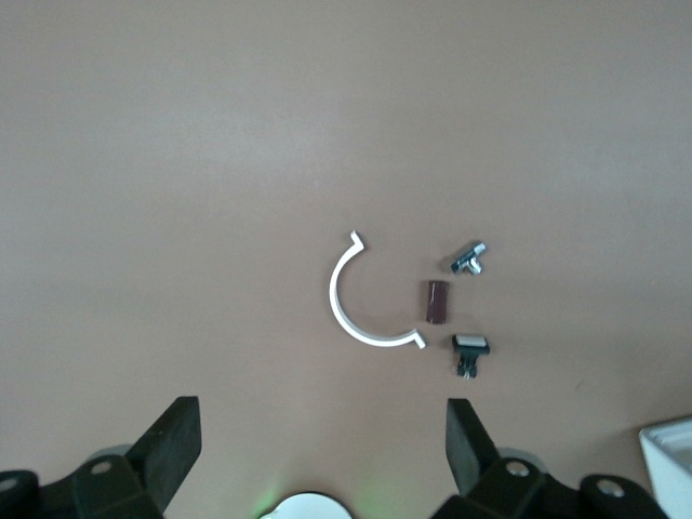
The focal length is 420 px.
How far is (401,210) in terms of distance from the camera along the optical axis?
2.012 ft

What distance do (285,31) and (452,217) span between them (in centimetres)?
35.5

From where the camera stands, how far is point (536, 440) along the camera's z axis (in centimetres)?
64.8

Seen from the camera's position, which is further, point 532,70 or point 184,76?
point 184,76

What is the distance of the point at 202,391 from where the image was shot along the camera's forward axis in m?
0.690

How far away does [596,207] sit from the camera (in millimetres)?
587

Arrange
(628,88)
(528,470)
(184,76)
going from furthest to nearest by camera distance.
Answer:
1. (184,76)
2. (628,88)
3. (528,470)

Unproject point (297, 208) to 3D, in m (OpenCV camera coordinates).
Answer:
(-0.077, -0.084, 0.627)

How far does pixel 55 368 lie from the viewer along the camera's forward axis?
27.90 inches

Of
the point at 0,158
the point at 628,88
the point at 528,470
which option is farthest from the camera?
the point at 0,158

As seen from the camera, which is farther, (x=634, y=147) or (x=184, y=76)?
(x=184, y=76)

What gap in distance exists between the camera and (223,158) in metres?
0.626

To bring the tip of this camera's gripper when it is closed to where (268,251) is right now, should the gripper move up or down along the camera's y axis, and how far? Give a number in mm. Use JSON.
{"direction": "up", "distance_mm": 82}

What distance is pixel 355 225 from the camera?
0.623 metres

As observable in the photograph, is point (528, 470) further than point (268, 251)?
No

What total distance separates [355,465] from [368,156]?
1.617 ft

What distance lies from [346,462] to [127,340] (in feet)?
1.358

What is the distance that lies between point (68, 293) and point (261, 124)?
0.424 m

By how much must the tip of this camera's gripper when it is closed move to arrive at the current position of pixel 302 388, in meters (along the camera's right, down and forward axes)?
(-0.065, 0.138, 0.508)

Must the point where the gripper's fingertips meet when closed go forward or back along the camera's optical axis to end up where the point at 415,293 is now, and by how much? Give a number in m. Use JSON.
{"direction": "forward", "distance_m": 0.466}

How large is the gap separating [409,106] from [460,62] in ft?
0.294

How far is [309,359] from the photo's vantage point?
2.175 ft

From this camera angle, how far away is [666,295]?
0.596 meters

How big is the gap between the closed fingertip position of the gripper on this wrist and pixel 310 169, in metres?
0.497

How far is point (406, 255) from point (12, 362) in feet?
2.277

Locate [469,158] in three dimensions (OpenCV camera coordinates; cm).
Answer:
(17.1, -15.0, 59.3)

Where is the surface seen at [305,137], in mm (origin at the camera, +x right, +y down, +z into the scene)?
(-64, -184, 610)
